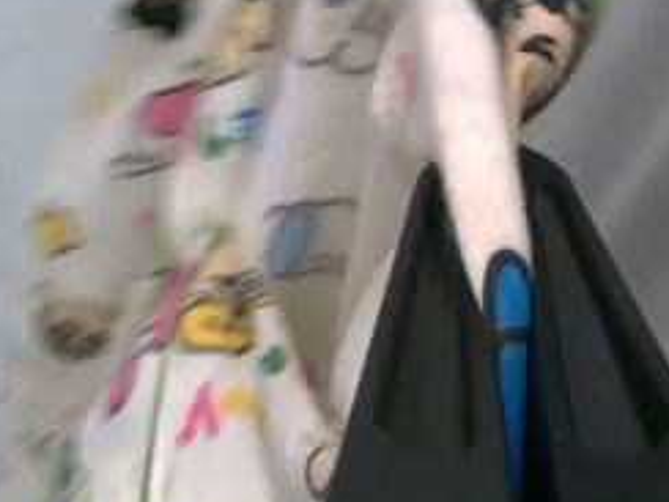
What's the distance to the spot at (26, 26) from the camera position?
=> 5.4 ft.
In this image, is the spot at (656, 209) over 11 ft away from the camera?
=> No.
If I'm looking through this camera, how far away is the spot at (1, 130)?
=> 4.8 ft.
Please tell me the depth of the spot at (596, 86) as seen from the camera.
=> 4.7 ft.
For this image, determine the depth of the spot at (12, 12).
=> 5.5 ft.
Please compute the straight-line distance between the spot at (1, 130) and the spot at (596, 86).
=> 3.2 ft.
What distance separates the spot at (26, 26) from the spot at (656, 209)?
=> 3.8 ft.
